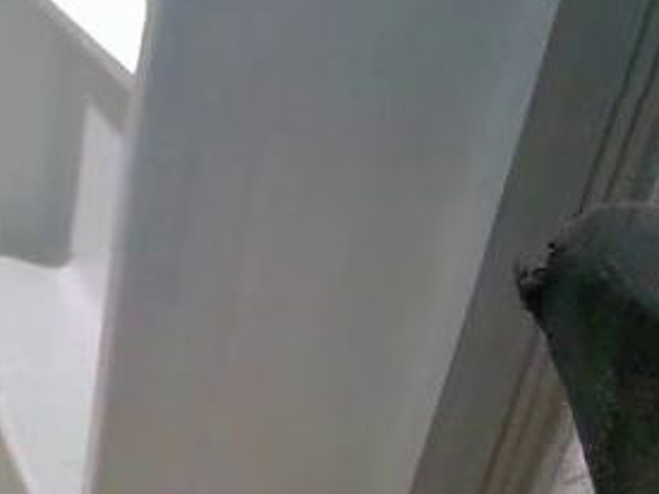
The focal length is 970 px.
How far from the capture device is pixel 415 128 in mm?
218

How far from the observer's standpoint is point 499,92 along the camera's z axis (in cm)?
21.5

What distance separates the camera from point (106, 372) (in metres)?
0.235

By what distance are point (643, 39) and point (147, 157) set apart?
0.334 feet

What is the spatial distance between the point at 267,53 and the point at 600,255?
11.8 cm

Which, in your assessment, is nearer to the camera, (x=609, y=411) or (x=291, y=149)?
(x=609, y=411)

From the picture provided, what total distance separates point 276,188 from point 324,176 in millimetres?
11

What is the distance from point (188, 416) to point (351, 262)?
0.187ft

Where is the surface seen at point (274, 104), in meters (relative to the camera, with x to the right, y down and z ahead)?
(-0.012, -0.030, 0.207)

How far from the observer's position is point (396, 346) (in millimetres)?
245

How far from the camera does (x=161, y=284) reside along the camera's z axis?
22.2 cm

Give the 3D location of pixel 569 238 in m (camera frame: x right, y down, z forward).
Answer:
(0.023, -0.001, 0.102)

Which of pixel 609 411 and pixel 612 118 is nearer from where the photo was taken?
pixel 609 411

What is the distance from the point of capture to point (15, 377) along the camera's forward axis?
44.1 centimetres

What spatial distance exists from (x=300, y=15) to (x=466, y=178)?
5.4 cm

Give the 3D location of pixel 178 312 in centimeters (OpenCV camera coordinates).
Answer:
(-3.6, 1.5, 22.7)

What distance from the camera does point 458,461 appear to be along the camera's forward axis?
9.97 inches

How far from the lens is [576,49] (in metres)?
0.206

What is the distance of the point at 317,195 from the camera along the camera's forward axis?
0.220 metres

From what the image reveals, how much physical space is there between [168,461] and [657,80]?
145 mm

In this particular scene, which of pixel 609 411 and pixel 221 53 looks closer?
pixel 609 411
